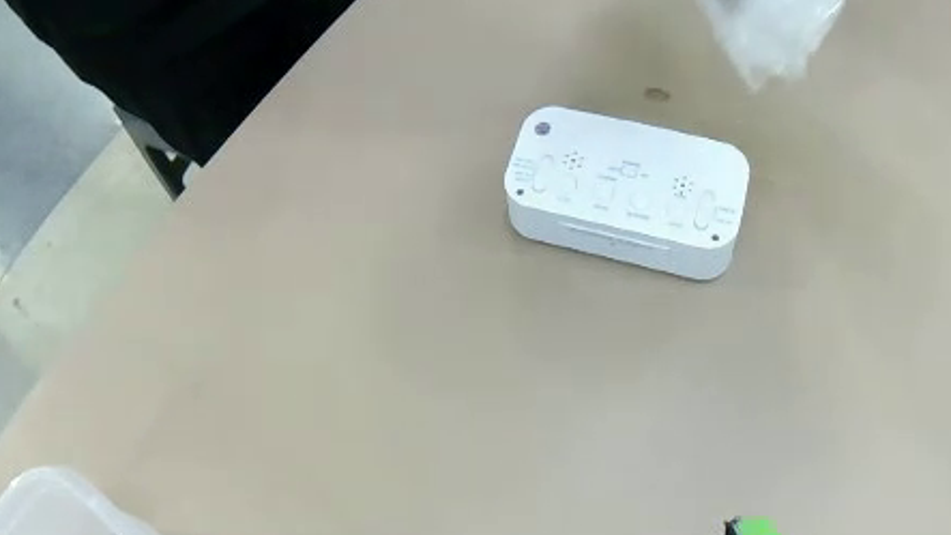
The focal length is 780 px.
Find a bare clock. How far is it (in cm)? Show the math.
Location: (625, 192)
Endpoints: (509, 162), (741, 219)
Apparent span = sqrt((741 - 509)**2 + (219 - 162)**2) = 239 px
Physical span ~ 13.6 cm
Depth = focal length * physical span / apparent span = 780 * 13.6 / 239 = 44.4 cm
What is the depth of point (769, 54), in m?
0.329
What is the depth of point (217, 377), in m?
0.478
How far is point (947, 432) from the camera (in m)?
0.396
